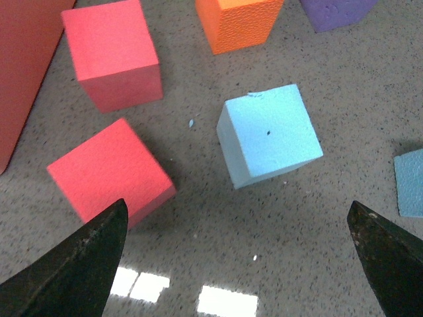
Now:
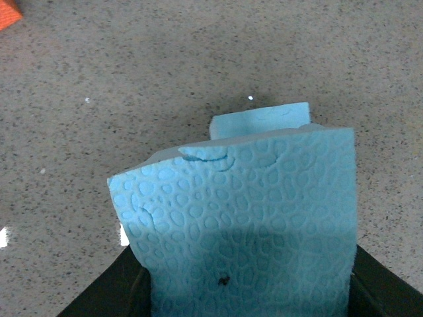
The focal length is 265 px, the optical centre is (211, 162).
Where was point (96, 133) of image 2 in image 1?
hidden
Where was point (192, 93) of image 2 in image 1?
[380, 128]
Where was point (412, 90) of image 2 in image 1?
out of view
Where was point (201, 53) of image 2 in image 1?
[387, 102]
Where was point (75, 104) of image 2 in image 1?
hidden
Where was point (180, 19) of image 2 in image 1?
[373, 75]
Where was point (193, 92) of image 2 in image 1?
[381, 128]
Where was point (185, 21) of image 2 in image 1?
[377, 77]
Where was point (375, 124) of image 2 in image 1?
out of view
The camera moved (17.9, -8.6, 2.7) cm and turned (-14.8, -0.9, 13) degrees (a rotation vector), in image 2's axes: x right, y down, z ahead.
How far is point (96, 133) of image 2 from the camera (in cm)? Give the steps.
Match in image 1: hidden, so can't triangulate
Depth by eye ~ 21.7 cm
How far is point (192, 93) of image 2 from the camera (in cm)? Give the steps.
Match in image 1: (380, 128)
Lens distortion: small
With the camera's turn undone = (380, 128) rotated by (14.8, 0.9, -13) degrees = (380, 11)
Shift in x = 380 - 192 = 188 px
Pixels from centre = 380 - 211 = 169 px
Depth = (focal length * move right - pixels from centre * move ahead) / shift = (265 * 17.9 - 169 * 2.7) / 188 = (4743.5 - 456.3) / 188 = 4287.2 / 188 = 22.8 cm
